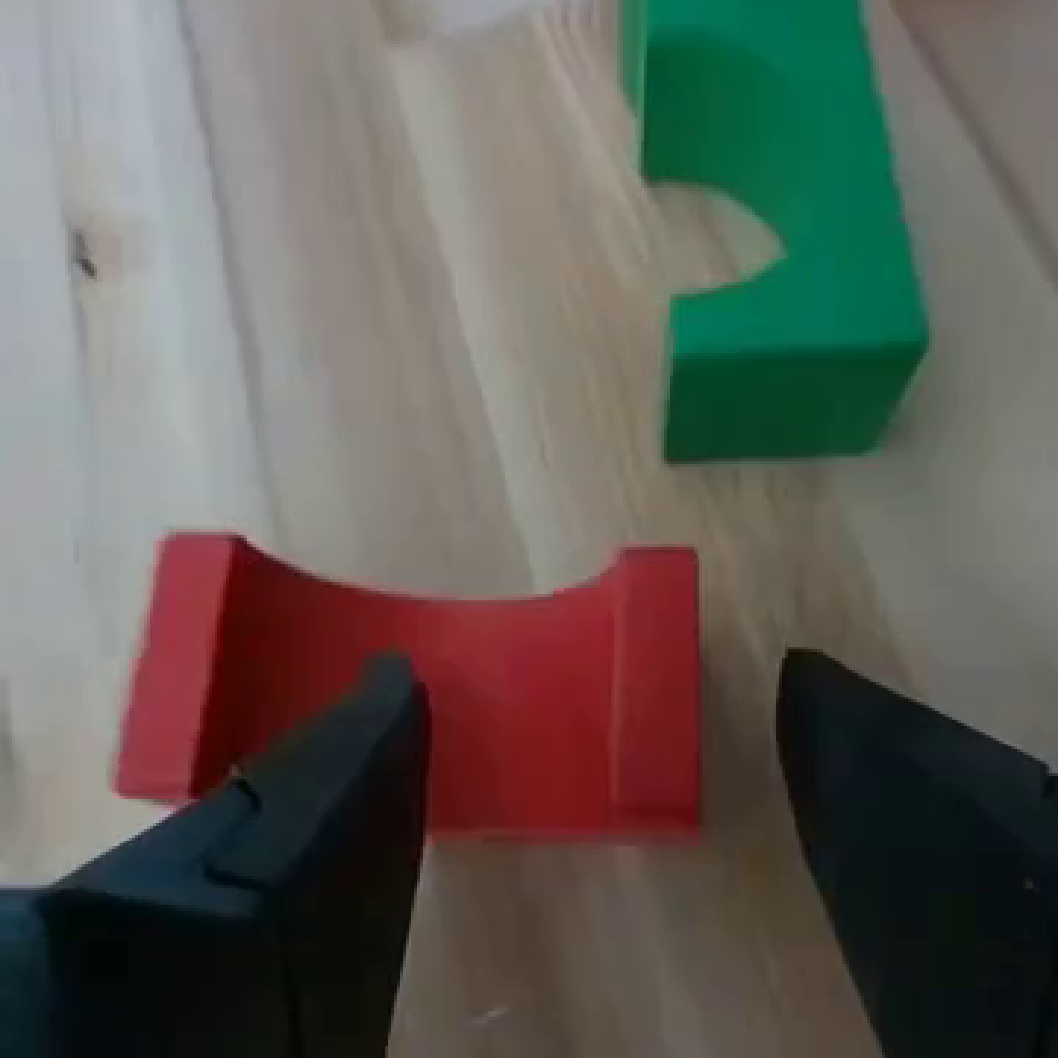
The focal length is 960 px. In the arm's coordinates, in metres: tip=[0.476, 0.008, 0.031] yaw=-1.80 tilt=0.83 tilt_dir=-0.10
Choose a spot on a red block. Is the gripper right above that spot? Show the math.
Red block: pixel (521, 712)
Going straight down, the gripper lands at: (602, 704)
Offset right in the image ~ -0.009 m
Offset up in the image ~ -0.001 m
Image right, in the arm's axes = (cos(yaw), sin(yaw)) = (cos(-1.80), sin(-1.80)) = (-0.227, -0.974)
Image up, in the arm's axes = (-sin(yaw), cos(yaw)) = (0.974, -0.227)
Move = offset right * image right + offset up * image up = -0.009 * (-0.227, -0.974) + (-0.001) * (0.974, -0.227) = (0.001, 0.009) m
Goal = tip + move = (0.476, 0.008) + (0.001, 0.009) = (0.477, 0.017) m
Distance to move = sqrt(0.001**2 + 0.009**2) = 0.009 m
Lined up (within 0.02 m)? 0.009 < 0.02, so yes
